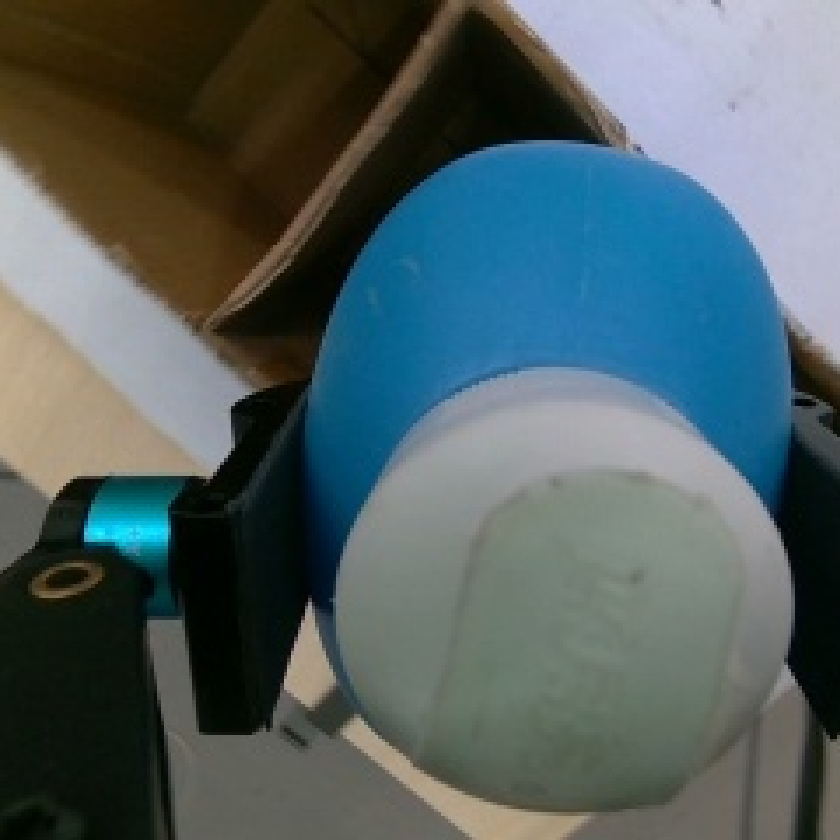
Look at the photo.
From the image, the width of the white cap @ (565, 572) is estimated at 38 millimetres.
The z-distance from the camera to the white cap @ (565, 572) is 62 millimetres.
